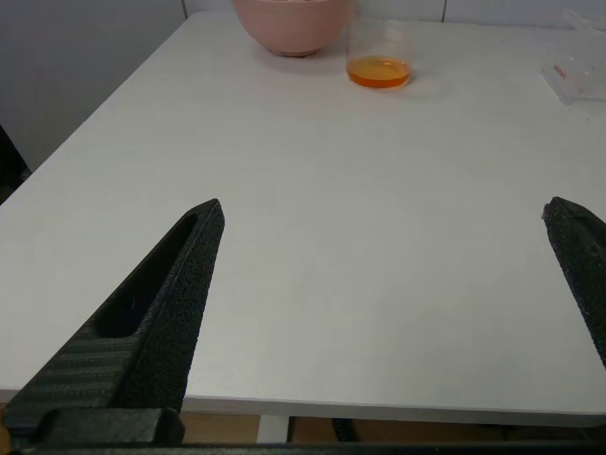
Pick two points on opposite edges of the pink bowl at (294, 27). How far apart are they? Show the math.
Real size ≈ 11.6 cm
Edge pixels: (244, 28), (342, 28)
Size in pixels = 342 - 244 = 98 px
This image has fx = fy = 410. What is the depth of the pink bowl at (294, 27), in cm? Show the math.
Distance = focal length * real size / size in pixels = 410 * 11.6 / 98 = 48.5 cm
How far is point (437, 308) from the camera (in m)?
0.249
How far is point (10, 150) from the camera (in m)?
0.967
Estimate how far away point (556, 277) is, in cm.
27.0
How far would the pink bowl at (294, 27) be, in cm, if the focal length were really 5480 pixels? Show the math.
Distance = focal length * real size / size in pixels = 5480 * 11.6 / 98 = 648.7 cm
